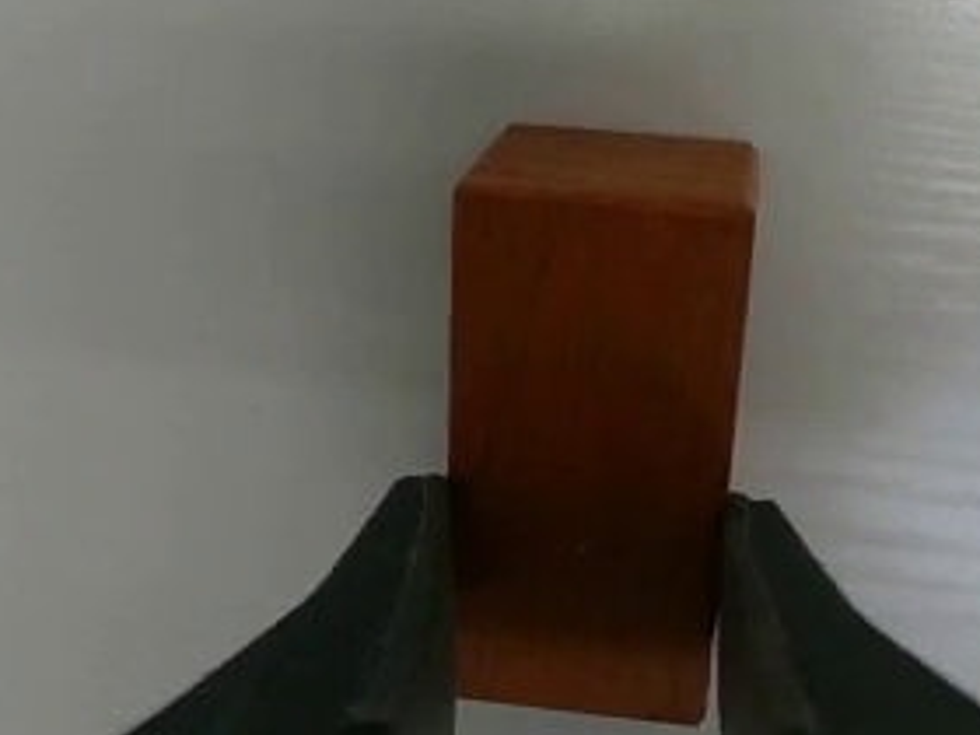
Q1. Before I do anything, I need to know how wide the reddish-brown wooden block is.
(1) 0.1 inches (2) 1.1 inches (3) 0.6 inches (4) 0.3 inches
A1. 2

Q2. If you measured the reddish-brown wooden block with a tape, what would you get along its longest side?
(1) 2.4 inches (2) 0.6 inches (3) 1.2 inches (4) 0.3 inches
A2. 1

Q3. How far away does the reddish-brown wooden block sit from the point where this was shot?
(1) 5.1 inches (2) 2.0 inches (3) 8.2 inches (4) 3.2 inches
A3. 1

